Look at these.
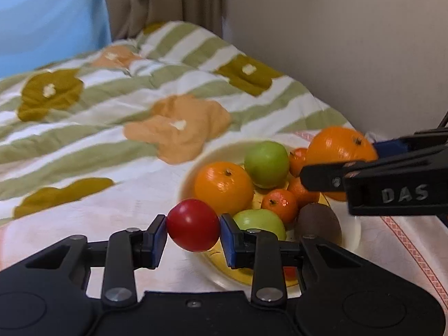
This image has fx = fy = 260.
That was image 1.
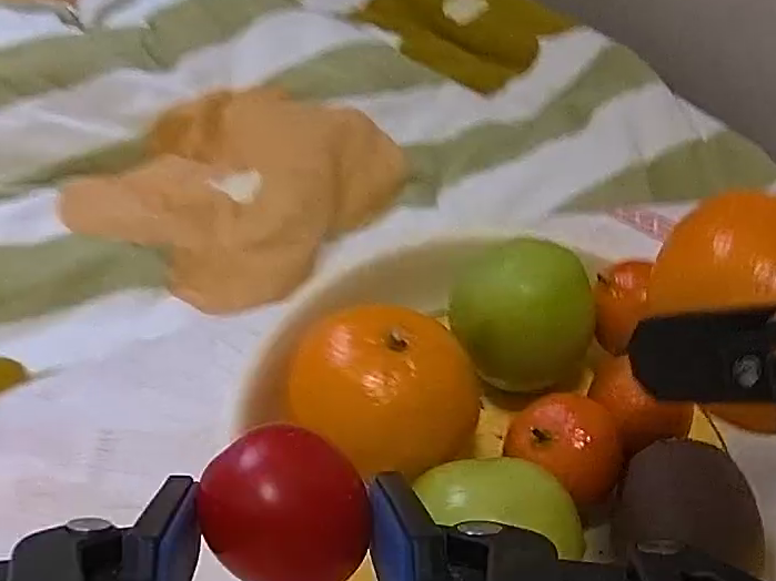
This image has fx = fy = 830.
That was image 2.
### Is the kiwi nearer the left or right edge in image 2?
Right.

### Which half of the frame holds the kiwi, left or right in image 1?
Right.

